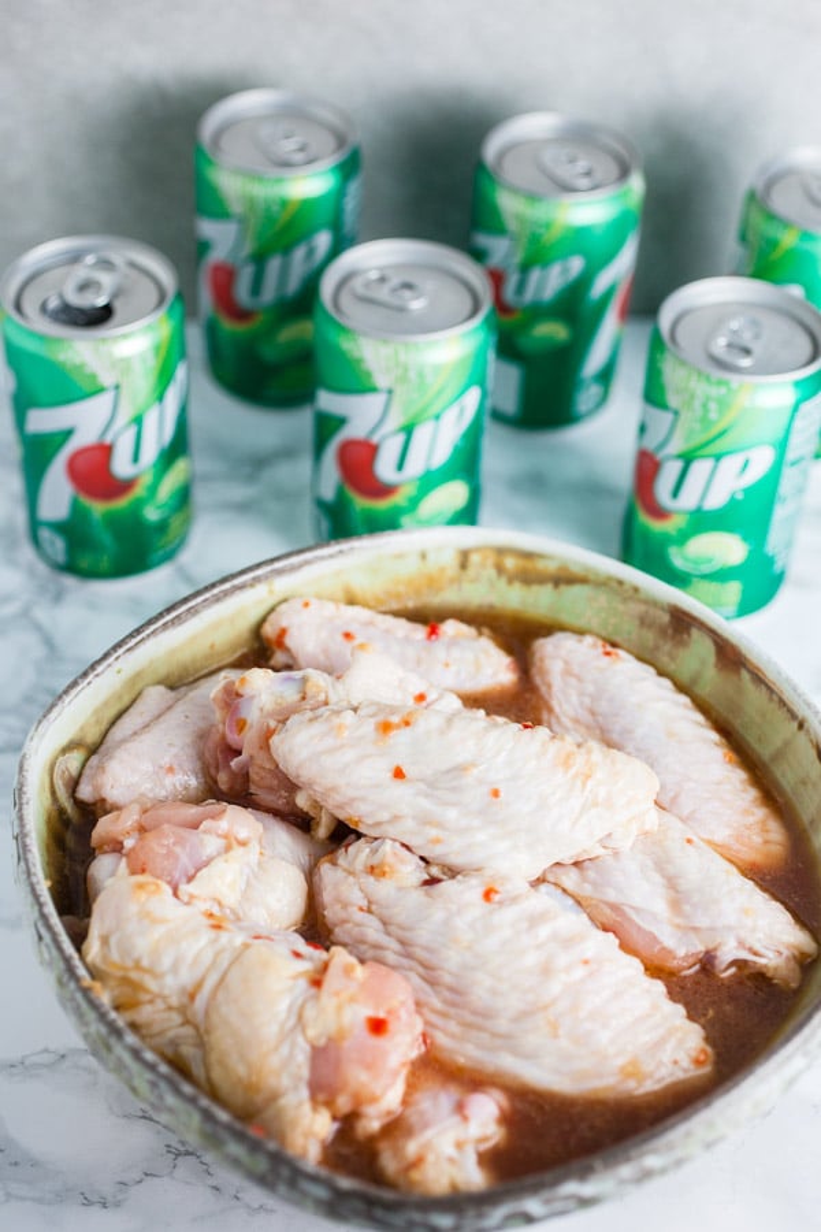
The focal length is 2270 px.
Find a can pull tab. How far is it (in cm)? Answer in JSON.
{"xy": [88, 290], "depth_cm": 68.6}
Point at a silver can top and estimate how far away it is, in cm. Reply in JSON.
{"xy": [405, 289], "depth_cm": 69.5}
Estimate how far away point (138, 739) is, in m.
0.60
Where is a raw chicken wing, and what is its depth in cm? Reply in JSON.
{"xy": [509, 976], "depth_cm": 55.3}
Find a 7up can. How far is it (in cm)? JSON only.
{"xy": [556, 260], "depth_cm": 73.9}
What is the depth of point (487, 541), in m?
0.65
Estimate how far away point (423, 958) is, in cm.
56.0
